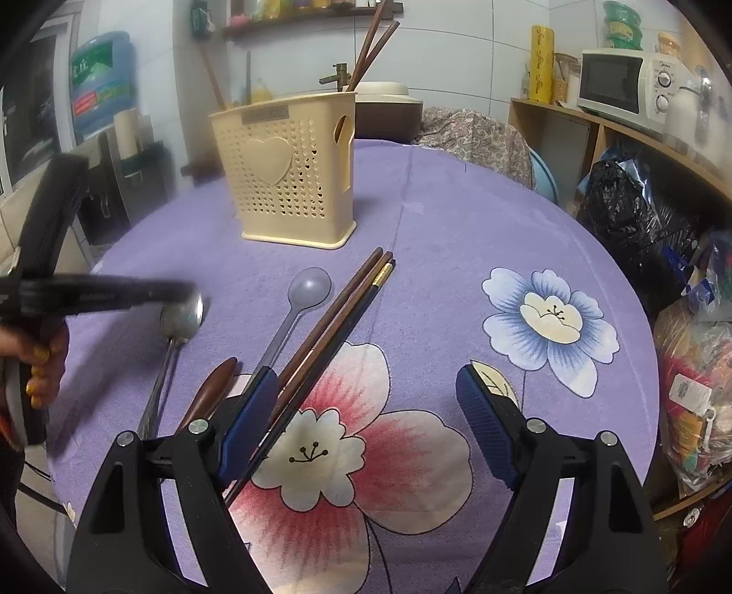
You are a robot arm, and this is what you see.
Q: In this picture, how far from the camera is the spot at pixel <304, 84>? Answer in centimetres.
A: 95.1
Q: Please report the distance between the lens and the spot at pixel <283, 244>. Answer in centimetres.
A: 29.6
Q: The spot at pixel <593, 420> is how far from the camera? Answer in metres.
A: 0.132
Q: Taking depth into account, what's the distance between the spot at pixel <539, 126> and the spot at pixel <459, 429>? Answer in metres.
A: 1.398
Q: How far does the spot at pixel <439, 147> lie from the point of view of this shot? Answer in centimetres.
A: 71.6
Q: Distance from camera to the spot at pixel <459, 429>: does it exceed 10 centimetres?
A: yes
